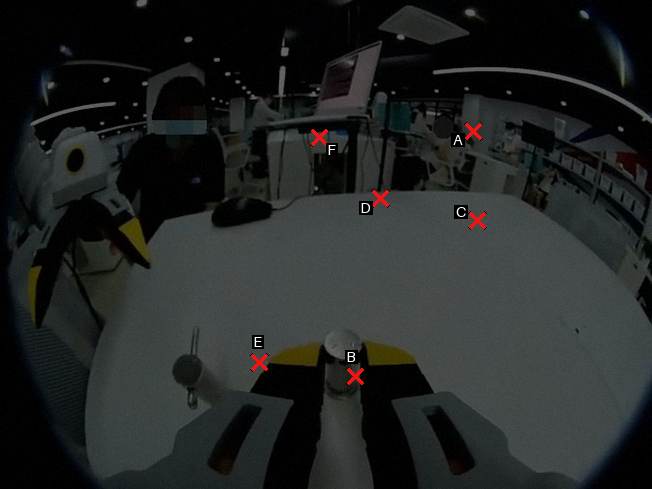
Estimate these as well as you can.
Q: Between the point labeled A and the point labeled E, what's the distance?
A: Estimated: 237.9 inches.
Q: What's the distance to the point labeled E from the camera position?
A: Maybe 5.8 inches.
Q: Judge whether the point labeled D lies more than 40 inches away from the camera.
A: no
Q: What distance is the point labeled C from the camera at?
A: About 15.7 inches from the camera.
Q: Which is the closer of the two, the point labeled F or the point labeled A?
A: Looks like the point labeled F.
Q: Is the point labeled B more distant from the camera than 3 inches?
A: yes
